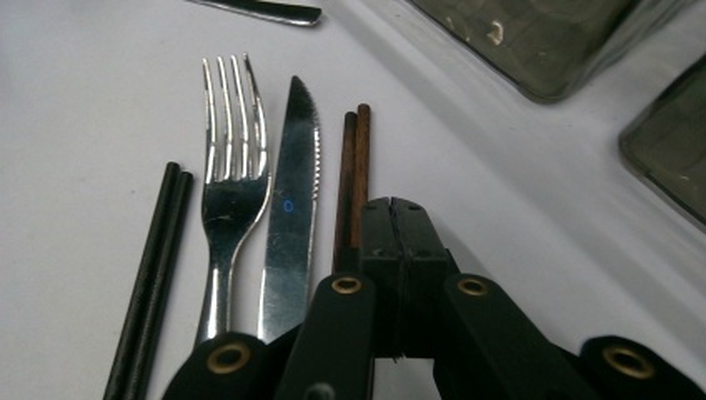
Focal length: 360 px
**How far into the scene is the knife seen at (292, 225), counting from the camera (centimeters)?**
11.5 centimeters, roughly.

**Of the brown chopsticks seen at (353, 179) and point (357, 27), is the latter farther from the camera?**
yes

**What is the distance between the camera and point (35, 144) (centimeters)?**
14.4 centimeters.

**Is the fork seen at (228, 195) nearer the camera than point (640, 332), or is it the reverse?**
It's point (640, 332).

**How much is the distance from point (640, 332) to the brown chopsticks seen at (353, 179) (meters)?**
Close to 0.091 meters.

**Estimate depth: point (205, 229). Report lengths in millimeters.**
It's about 117 millimeters away.

